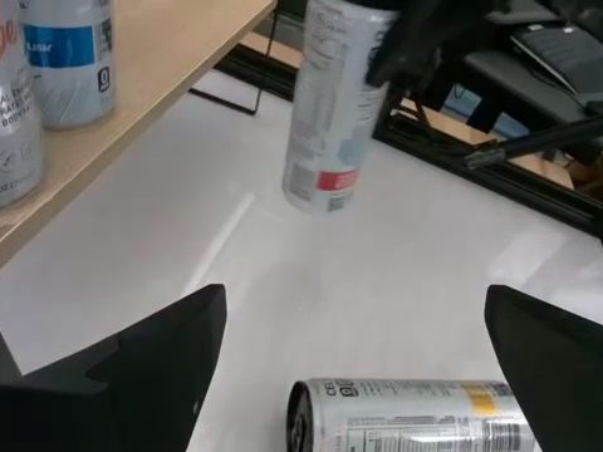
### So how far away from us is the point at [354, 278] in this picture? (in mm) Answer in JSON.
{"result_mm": 380}

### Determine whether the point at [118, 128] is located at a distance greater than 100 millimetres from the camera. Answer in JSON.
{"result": true}

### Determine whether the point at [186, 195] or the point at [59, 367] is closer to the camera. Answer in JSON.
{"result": "point at [59, 367]"}

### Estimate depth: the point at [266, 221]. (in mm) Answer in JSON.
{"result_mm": 400}

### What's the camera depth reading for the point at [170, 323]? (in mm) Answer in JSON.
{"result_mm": 81}

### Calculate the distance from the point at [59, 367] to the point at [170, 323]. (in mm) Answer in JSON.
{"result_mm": 21}

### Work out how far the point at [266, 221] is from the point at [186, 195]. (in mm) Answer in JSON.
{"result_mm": 81}

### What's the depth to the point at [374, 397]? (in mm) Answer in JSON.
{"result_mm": 239}

